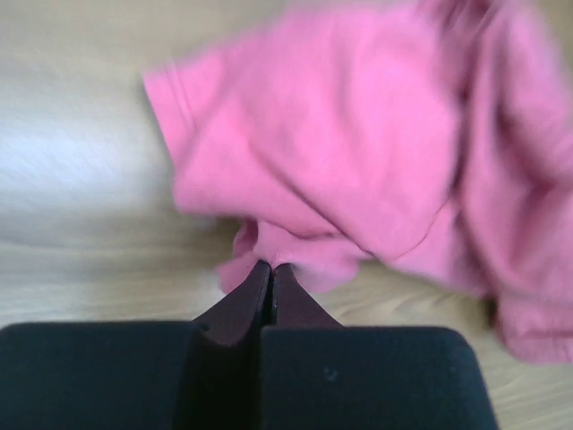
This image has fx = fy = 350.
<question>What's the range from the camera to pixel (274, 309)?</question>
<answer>The depth of pixel (274, 309) is 89 millimeters.</answer>
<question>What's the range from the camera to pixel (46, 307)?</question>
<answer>The depth of pixel (46, 307) is 181 millimeters.</answer>
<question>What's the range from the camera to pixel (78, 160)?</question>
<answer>The depth of pixel (78, 160) is 183 millimeters.</answer>
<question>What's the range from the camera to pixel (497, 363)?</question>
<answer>The depth of pixel (497, 363) is 306 millimeters.</answer>
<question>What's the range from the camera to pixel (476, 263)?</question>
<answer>The depth of pixel (476, 263) is 230 millimeters.</answer>
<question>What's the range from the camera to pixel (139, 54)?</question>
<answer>The depth of pixel (139, 54) is 190 millimeters.</answer>
